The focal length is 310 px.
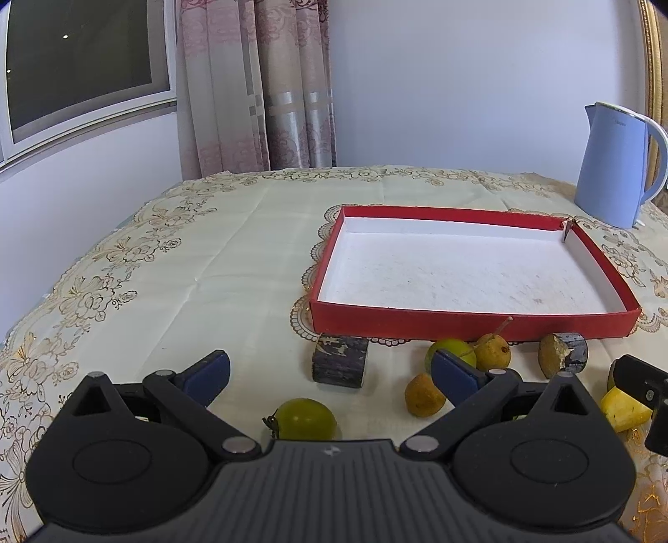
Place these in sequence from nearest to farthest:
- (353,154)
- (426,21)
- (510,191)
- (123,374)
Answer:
(123,374) < (510,191) < (426,21) < (353,154)

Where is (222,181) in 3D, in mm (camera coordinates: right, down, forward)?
(-236, -209, 627)

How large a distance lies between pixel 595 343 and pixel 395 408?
7.95 inches

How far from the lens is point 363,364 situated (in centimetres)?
19.0

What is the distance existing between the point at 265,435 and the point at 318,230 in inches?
11.05

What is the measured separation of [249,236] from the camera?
401 millimetres

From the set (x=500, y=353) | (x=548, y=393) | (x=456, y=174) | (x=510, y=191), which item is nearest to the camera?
(x=548, y=393)

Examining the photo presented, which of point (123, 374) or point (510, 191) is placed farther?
point (510, 191)

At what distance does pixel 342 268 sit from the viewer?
0.325 meters

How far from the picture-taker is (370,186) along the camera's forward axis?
532mm

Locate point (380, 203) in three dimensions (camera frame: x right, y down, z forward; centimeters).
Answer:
(7.5, -11.5, 46.7)

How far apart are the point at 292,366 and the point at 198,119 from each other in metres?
0.828

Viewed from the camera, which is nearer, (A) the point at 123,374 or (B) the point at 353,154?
(A) the point at 123,374

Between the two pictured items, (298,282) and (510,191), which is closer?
(298,282)

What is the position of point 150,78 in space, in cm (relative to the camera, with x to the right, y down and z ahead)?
(-55.9, -61.4, 69.5)

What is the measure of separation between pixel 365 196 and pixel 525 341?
34.9cm

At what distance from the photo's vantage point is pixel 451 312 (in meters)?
0.211

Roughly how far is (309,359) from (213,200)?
413mm

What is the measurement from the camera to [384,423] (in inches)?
7.07

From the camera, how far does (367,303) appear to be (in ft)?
0.906

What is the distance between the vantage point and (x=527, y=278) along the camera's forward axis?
289 millimetres

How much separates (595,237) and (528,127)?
0.779 metres

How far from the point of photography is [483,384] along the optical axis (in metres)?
0.093
